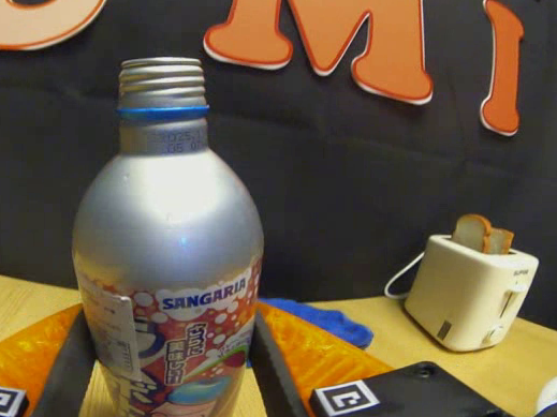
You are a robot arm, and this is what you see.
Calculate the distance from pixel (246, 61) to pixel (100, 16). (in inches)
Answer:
7.4 in.
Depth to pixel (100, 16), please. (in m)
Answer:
0.302 m.
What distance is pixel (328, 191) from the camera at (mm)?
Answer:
463 mm.
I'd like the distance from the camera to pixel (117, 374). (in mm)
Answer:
110 mm.
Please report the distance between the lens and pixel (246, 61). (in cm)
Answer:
36.6 cm.
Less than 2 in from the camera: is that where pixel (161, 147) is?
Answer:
No.
